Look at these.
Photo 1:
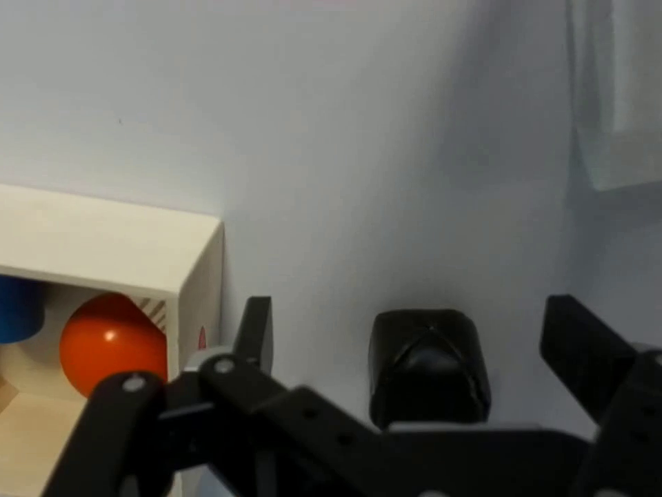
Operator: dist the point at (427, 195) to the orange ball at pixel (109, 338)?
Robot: Approximately 6 inches.
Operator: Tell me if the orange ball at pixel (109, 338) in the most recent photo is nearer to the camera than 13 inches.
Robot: Yes
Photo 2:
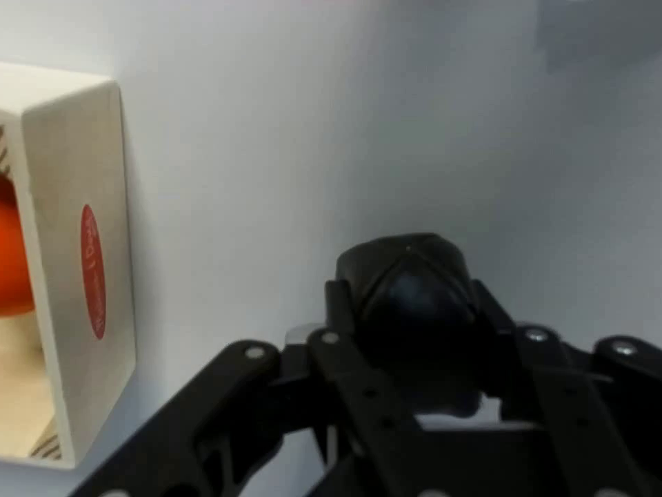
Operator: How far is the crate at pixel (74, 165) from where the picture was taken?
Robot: Its depth is about 6 inches.
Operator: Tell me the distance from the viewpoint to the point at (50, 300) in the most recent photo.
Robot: The point at (50, 300) in the most recent photo sits about 6 inches away.
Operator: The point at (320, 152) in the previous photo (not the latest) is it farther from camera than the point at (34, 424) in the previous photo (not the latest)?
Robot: No
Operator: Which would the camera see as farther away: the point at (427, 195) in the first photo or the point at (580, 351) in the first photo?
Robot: The point at (427, 195) in the first photo is deeper.
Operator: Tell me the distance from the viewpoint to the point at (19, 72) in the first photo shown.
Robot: The depth is 8 inches.
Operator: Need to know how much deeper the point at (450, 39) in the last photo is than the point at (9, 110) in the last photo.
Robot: It's 2 inches farther away.
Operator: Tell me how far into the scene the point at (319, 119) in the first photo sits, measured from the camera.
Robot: That's 8 inches.
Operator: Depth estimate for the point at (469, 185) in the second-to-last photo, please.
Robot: Approximately 8 inches.
